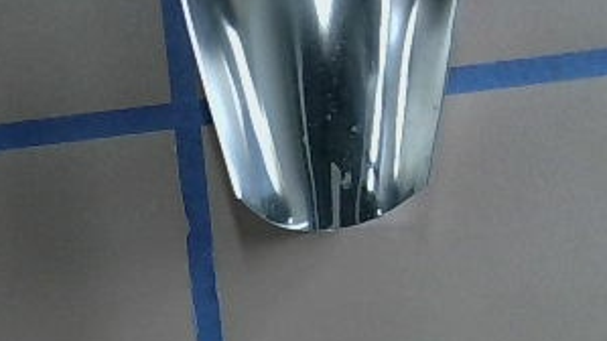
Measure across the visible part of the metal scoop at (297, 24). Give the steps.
True span ~ 8.9 cm
Edges: (189, 24), (451, 24)
Apparent span = 451 - 189 = 262 px
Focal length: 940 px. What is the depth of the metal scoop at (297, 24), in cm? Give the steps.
Distance from the camera = focal length * true span / apparent span = 940 * 8.9 / 262 = 31.9 cm
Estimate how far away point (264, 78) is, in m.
0.328
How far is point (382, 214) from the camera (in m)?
0.338
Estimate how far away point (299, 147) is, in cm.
33.3
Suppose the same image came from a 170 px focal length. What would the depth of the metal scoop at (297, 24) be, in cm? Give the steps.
Distance from the camera = focal length * true span / apparent span = 170 * 8.9 / 262 = 5.8 cm
